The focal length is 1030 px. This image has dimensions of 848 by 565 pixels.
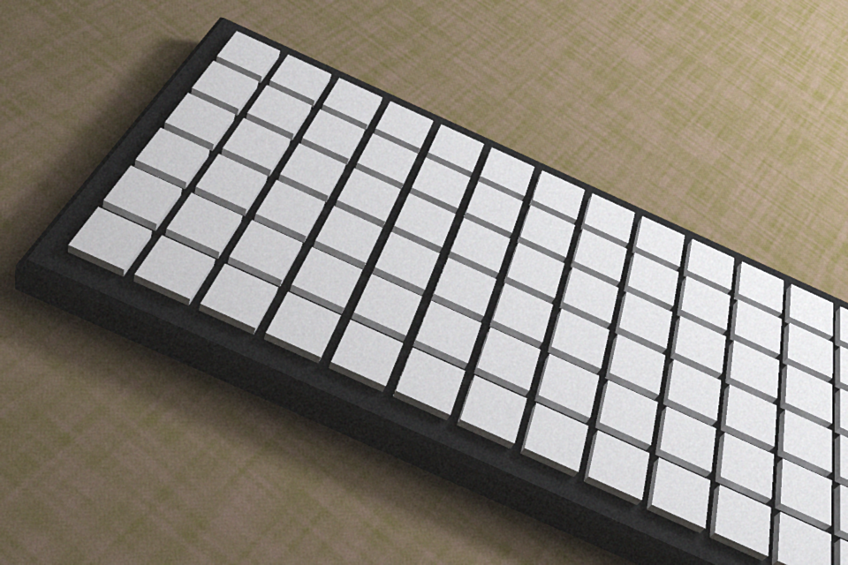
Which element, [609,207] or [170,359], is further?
[609,207]

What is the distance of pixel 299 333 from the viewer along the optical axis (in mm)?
277

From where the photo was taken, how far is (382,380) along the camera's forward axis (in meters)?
0.276

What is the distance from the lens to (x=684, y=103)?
1.429 feet

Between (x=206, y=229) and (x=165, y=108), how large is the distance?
5.2 centimetres

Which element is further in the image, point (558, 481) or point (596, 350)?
point (596, 350)

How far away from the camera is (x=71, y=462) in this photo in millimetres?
253

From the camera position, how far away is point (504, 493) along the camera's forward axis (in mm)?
277

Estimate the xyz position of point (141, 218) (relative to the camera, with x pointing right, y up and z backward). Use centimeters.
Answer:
(-7.8, 1.8, -28.6)

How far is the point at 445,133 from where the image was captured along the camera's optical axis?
34.8 cm

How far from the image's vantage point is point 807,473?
30.3cm

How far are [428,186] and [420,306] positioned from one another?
0.047 m

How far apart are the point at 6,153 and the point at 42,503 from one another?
0.115m

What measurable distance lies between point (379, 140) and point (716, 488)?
0.150 meters

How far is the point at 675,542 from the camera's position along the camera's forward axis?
0.277m

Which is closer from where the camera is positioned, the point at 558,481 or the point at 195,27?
the point at 558,481

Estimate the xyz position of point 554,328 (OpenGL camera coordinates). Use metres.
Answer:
(0.039, -0.014, -0.311)

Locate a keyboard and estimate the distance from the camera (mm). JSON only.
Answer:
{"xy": [464, 311], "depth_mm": 303}
